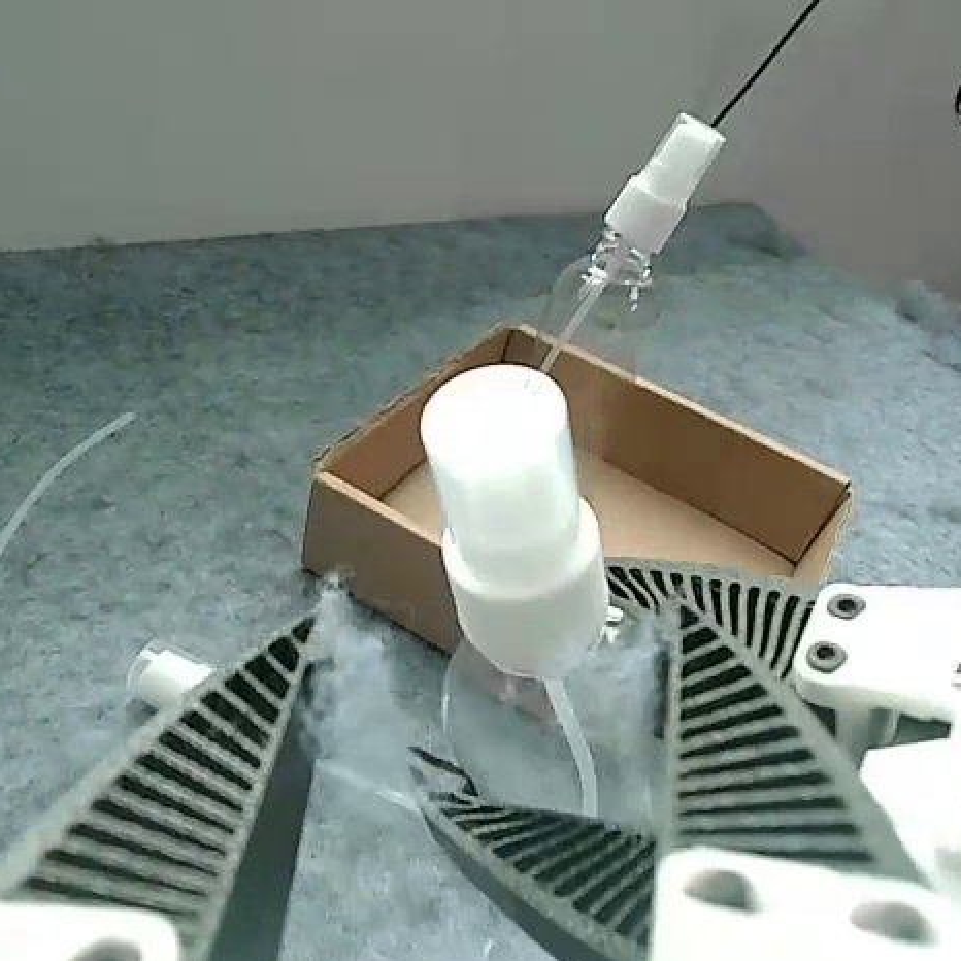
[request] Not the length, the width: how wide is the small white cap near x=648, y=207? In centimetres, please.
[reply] 1.8 centimetres.
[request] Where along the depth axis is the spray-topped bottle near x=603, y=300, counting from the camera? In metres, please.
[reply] 0.336 metres.
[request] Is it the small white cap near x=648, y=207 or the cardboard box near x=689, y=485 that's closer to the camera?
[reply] The small white cap.
